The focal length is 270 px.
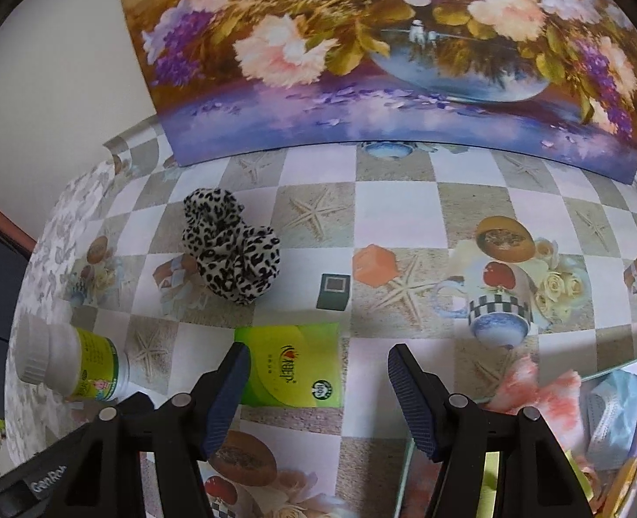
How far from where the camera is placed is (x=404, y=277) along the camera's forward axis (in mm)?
170

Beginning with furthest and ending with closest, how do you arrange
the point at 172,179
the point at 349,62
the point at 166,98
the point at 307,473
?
the point at 172,179, the point at 166,98, the point at 349,62, the point at 307,473

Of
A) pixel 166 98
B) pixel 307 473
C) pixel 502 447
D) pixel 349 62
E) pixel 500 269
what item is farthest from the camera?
pixel 166 98

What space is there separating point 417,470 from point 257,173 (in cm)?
26.9

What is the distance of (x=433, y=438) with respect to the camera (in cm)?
5.8

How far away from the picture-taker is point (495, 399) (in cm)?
9.5

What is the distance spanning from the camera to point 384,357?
0.496ft

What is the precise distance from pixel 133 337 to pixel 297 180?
20.6cm

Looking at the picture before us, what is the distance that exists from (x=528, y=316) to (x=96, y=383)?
0.32 m

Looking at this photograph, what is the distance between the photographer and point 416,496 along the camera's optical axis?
0.10 metres

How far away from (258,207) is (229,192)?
46 mm

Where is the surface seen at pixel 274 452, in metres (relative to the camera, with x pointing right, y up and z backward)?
(-0.027, -0.120, -0.135)

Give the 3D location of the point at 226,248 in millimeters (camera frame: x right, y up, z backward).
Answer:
(-64, 7, -180)

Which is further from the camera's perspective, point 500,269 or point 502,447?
point 500,269

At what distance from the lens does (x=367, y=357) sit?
15.3 centimetres

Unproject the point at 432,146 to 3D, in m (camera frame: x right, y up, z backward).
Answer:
(0.106, 0.107, -0.220)

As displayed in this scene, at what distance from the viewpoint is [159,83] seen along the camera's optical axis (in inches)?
7.85

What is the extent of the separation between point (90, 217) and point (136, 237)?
0.17m

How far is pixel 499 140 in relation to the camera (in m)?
0.20

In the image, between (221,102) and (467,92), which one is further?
(221,102)

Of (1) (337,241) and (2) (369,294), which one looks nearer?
(2) (369,294)

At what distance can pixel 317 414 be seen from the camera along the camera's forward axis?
0.468 feet

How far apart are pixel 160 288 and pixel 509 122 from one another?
355 millimetres
